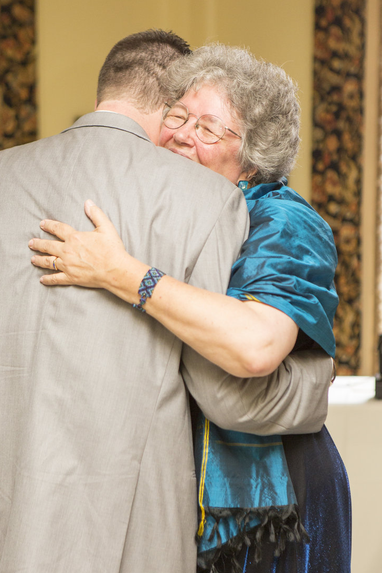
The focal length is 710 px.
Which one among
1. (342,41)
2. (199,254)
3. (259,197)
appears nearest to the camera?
(199,254)

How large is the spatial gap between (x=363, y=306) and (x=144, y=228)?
11.4 feet

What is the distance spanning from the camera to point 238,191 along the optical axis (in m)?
1.14

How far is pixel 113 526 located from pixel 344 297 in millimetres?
3519

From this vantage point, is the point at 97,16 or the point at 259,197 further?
the point at 97,16

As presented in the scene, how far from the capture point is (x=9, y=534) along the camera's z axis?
3.28 feet

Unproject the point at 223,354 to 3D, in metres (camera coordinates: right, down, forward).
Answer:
(0.04, 0.10, 0.99)

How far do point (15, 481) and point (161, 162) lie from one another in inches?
20.4

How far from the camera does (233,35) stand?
455cm

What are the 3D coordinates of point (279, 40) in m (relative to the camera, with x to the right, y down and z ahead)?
(0.55, -1.52, 4.39)

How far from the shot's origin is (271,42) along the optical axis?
4426 mm

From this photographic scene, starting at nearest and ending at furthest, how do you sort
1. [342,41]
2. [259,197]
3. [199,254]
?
1. [199,254]
2. [259,197]
3. [342,41]

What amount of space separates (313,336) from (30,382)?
17.1 inches

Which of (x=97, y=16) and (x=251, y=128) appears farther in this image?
(x=97, y=16)

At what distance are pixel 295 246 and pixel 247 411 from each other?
0.27 metres

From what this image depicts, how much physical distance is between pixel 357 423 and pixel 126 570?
1.53m

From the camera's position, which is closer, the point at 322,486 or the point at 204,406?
the point at 204,406

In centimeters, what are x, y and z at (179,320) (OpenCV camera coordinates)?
(-2, 5, 99)

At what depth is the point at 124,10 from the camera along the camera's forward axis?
180 inches

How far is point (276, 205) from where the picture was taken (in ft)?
3.80

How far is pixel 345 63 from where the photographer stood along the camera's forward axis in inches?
166

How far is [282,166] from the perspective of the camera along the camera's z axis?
1317 millimetres

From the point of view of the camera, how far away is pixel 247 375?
39.1 inches
